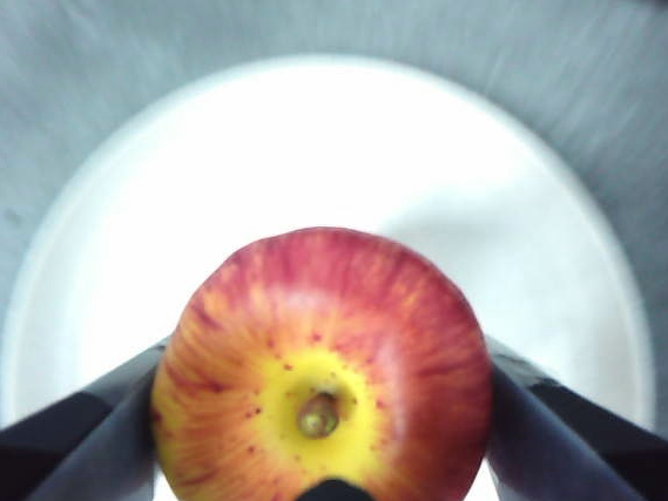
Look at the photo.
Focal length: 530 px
**Question:** Which is the more distant of pixel (283, 461) and pixel (189, 224)? Tell me briefly.
**Answer:** That would be pixel (189, 224).

**Question:** Find an apple. Give the pixel, then the depth in mm.
**Answer:** (323, 374), 91 mm

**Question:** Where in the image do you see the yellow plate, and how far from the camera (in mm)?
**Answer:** There isn't a yellow plate in this view.

